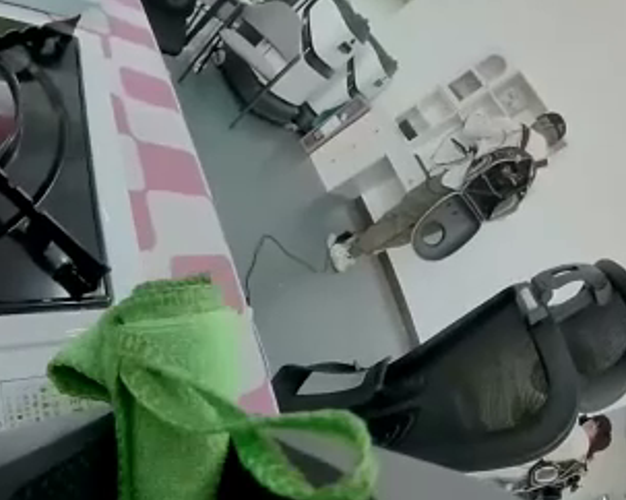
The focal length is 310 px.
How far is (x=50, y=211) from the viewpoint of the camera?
104 millimetres

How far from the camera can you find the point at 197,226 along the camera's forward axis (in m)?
0.307

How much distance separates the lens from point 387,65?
2723 millimetres

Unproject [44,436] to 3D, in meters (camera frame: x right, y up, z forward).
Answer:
(-0.063, -0.050, 0.050)

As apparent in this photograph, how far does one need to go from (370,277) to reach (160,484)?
2.830m

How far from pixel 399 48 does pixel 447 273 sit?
2059 mm

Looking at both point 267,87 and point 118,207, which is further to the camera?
point 267,87

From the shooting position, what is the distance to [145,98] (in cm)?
32.3

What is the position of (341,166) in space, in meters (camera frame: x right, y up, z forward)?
(0.270, 0.718, 2.801)

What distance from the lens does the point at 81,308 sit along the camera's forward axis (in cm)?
10.3

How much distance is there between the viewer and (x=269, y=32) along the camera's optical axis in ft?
6.298

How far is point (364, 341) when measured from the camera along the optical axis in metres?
2.305

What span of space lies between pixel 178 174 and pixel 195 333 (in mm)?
287

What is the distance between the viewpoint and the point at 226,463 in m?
0.074

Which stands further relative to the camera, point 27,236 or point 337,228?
point 337,228

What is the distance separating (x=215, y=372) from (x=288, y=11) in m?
2.441

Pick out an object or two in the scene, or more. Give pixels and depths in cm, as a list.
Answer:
- cloth (168, 385): 6.8 cm
